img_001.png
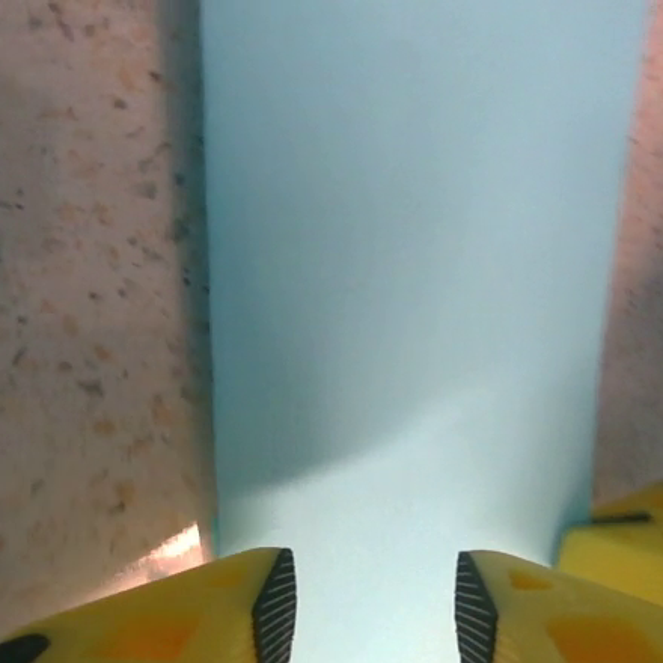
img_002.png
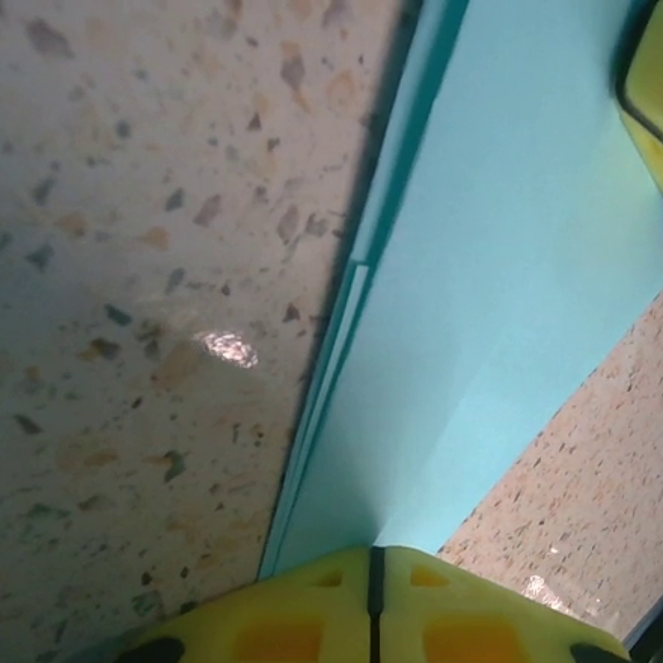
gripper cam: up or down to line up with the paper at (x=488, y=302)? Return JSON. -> {"value": "up"}
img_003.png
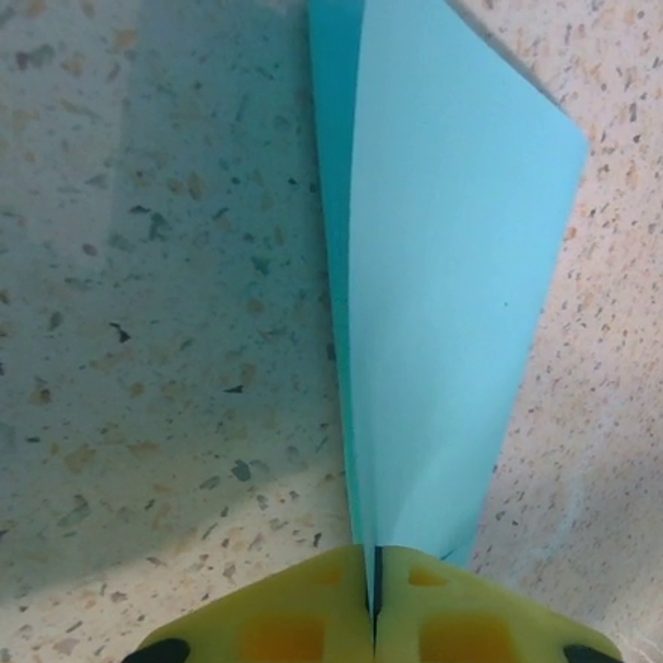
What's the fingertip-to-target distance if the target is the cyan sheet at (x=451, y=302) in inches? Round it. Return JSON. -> {"value_in": 2}
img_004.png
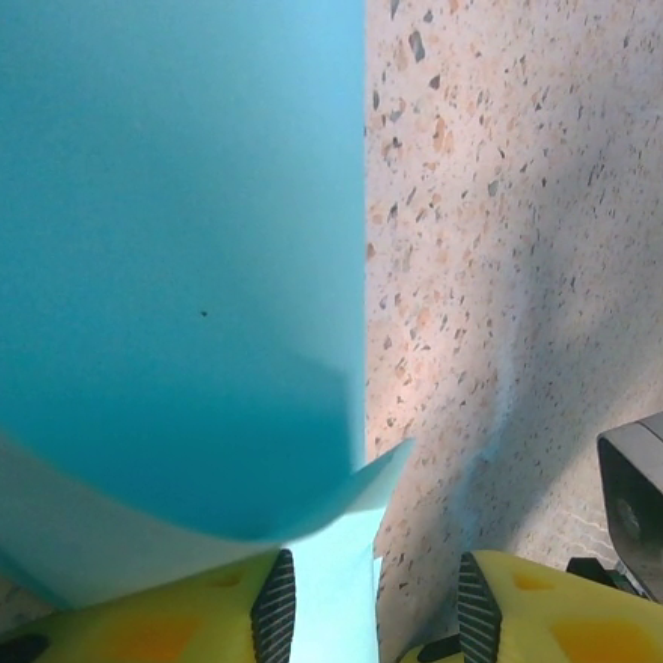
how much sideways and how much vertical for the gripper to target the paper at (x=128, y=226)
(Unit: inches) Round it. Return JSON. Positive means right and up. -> {"right_in": -1, "up_in": 2}
